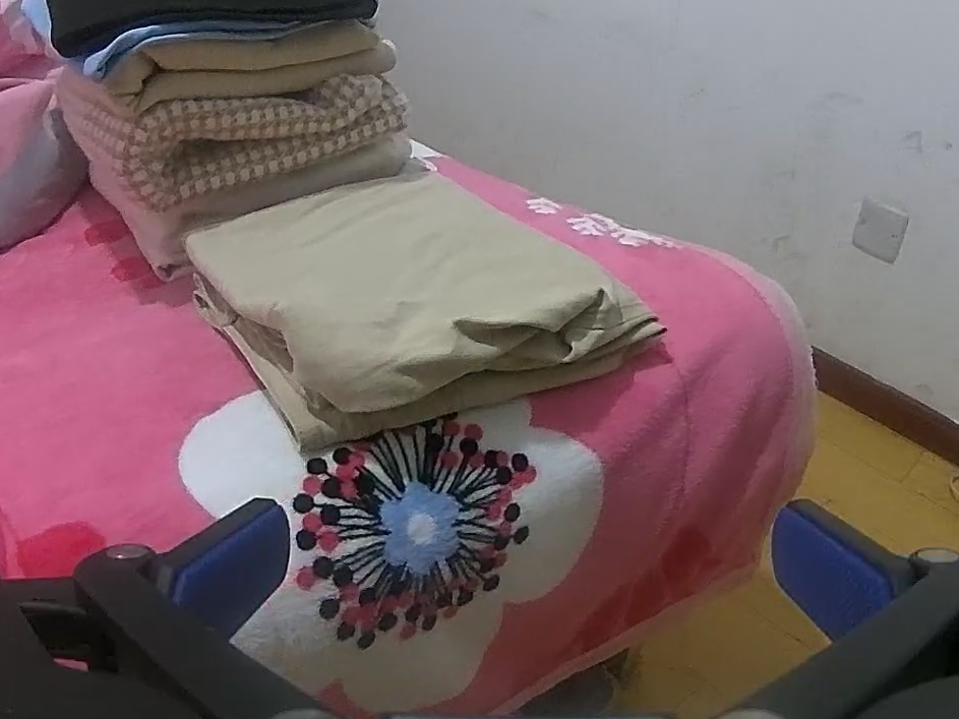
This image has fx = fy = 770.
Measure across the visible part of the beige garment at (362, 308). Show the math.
Physical size ≈ 22.1 cm
Endpoints: (233, 343), (577, 252)
Size in the image = √((577 − 233)² + (343 − 252)²) = 356 px
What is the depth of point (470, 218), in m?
0.531
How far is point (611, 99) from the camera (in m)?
1.393
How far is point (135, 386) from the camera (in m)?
0.403
